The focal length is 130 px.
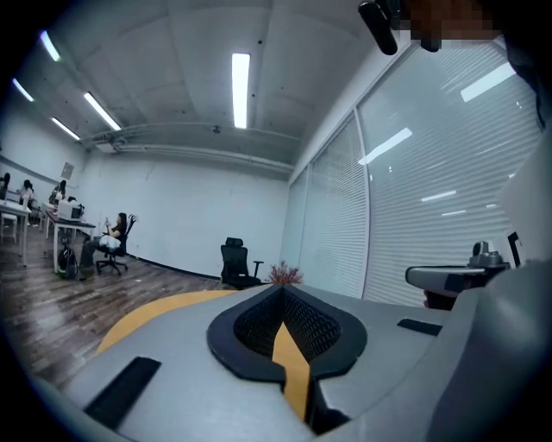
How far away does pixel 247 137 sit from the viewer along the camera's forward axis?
270.9 cm

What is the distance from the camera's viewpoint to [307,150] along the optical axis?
2.08 meters

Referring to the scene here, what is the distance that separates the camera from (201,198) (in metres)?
2.71

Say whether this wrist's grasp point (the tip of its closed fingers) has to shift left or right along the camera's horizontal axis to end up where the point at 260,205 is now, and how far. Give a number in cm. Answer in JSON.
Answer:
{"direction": "left", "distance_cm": 43.9}

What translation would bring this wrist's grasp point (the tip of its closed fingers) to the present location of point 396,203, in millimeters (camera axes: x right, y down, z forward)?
(616, -141, 441)

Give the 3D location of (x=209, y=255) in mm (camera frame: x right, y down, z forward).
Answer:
(-1509, 766, 2581)

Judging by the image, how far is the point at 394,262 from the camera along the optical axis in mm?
510

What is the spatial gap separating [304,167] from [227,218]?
1914mm

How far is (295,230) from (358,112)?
1.72m

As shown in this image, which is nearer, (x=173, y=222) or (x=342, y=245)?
(x=342, y=245)

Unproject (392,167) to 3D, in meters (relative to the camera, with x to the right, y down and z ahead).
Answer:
(0.656, -0.301, 0.584)

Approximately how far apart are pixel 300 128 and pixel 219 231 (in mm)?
2940

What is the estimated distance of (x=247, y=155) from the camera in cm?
251.7

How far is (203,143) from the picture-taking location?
111.34 inches

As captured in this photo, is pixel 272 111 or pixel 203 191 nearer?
pixel 272 111

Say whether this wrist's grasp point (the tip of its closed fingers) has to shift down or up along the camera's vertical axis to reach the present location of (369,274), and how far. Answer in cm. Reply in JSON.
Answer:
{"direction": "down", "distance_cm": 26.9}

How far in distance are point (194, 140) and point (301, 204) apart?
3.26m

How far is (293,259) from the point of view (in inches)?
75.60

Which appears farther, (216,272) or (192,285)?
(216,272)

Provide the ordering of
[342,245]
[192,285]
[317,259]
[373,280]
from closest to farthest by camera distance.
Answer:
[373,280]
[342,245]
[317,259]
[192,285]

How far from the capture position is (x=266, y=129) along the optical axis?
272.5 cm

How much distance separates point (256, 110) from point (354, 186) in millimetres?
2606

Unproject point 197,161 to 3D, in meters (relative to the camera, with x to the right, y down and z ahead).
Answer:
(-2.037, -1.465, 2.822)

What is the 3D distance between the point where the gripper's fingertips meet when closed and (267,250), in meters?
2.82

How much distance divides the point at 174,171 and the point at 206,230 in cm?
177.3

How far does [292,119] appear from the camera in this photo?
2360 millimetres

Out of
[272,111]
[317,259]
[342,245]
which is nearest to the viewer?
[342,245]
